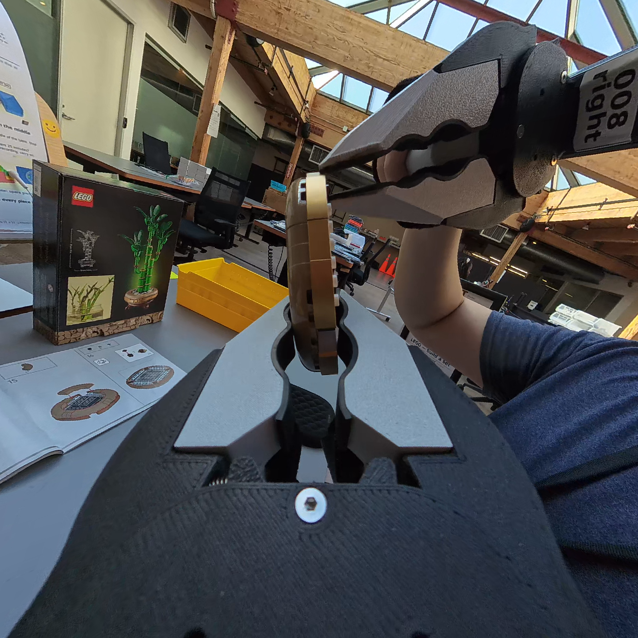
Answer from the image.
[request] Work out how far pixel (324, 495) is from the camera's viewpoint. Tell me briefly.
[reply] 0.052 m or so.
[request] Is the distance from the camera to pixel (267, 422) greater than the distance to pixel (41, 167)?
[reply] No
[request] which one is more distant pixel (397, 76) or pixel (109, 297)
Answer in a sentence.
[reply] Pixel (397, 76) is deeper.
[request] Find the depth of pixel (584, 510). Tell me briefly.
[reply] Around 0.209 m.
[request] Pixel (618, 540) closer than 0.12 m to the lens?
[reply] No
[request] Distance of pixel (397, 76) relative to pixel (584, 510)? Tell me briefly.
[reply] Roughly 4.929 m in a straight line.
